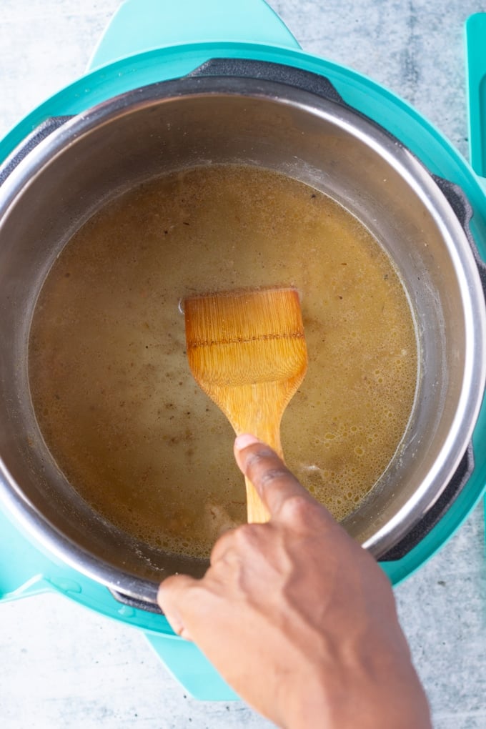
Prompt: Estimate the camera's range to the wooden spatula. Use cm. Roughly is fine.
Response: The distance between the camera and the wooden spatula comes out to 55 centimetres.

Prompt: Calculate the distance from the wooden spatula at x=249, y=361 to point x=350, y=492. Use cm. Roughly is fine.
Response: Going straight from the wooden spatula at x=249, y=361 to point x=350, y=492 covers 10 centimetres.

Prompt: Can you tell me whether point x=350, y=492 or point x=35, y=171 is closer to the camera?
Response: Looking at point x=350, y=492 and point x=35, y=171, what sits nearer the lens is point x=35, y=171.

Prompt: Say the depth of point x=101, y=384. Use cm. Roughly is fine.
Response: The z-distance from the camera to point x=101, y=384 is 57 centimetres.

